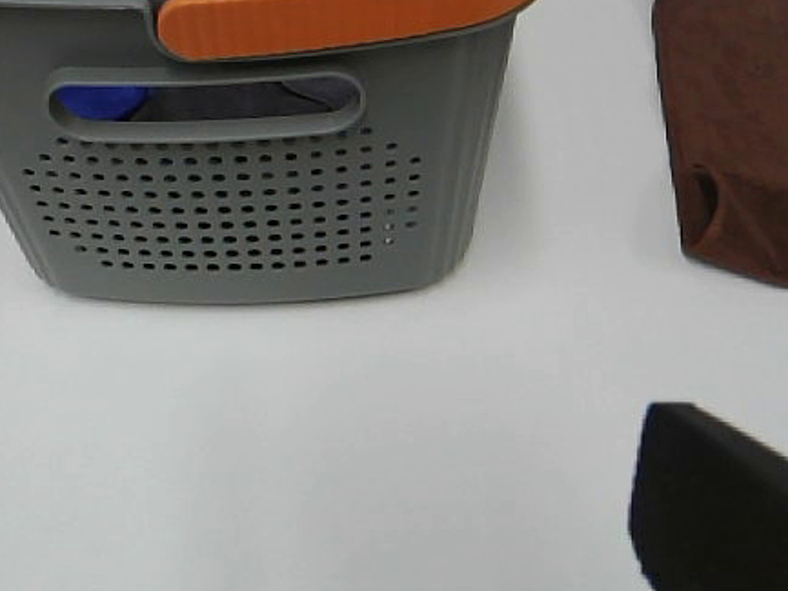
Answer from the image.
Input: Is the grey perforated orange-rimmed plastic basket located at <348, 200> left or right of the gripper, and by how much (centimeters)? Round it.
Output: 3 centimeters right
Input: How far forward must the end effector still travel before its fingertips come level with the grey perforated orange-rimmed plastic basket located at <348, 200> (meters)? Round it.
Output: ~0.27 meters
